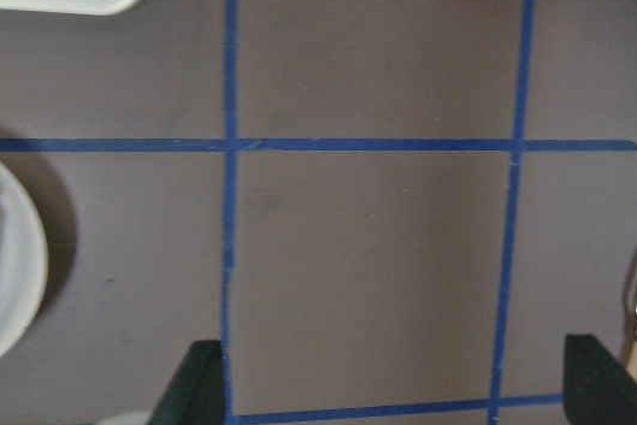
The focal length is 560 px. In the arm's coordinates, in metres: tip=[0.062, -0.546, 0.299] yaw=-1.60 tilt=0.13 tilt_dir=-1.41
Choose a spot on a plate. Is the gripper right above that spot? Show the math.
Plate: pixel (17, 258)
Spot straight below the gripper: (318, 186)
Error right in the picture ≈ -0.233 m
Error up in the picture ≈ -0.045 m
Picture right, in the arm's axes = (cos(yaw), sin(yaw)) = (cos(-1.60), sin(-1.60)) = (-0.029, -1.000)
Picture up, in the arm's axes = (-sin(yaw), cos(yaw)) = (1.000, -0.029)
Move = error right · picture right + error up · picture up = -0.233 · (-0.029, -1.000) + (-0.045) · (1.000, -0.029) = (-0.038, 0.234) m
Goal = tip + move = (0.062, -0.546) + (-0.038, 0.234) = (0.024, -0.312) m
Length of the move = √((-0.038)² + 0.234²) = 0.237 m
Lined up (within 0.02 m)? 0.237 ≥ 0.02, so no
